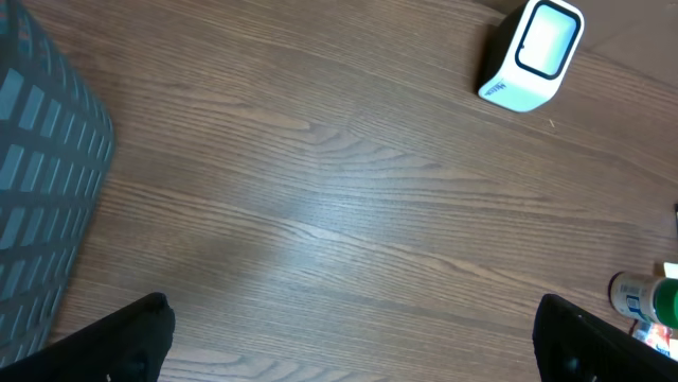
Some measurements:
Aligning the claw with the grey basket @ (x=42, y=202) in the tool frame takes 8.2 inches to the left and 1.5 inches down.
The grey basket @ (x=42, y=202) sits 10.0 inches from the gripper's fingertips.
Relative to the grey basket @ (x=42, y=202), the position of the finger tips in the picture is lower.
